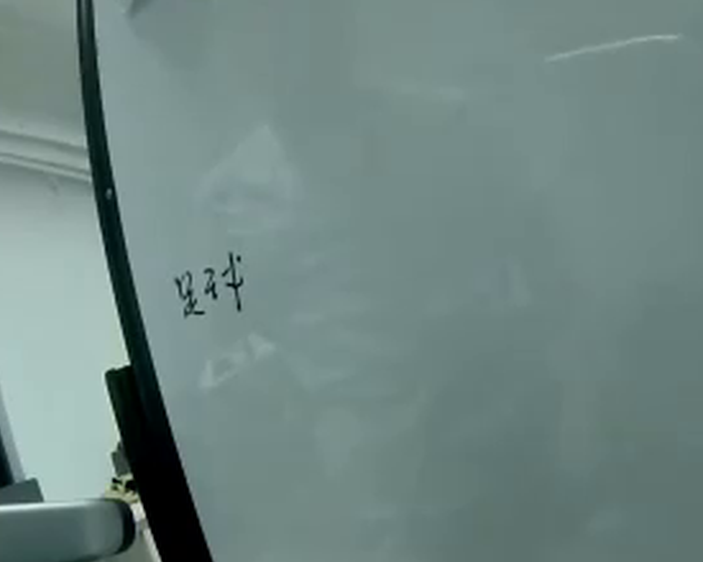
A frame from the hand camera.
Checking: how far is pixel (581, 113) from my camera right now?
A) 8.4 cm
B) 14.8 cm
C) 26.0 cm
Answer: B
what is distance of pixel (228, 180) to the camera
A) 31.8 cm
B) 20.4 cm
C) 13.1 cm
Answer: B
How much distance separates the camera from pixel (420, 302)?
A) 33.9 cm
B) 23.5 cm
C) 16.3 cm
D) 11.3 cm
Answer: C
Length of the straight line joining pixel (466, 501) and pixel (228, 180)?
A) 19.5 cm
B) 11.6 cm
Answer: A
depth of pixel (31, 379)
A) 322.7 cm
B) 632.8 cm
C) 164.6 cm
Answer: C
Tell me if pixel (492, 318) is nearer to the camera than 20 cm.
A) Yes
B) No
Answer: A
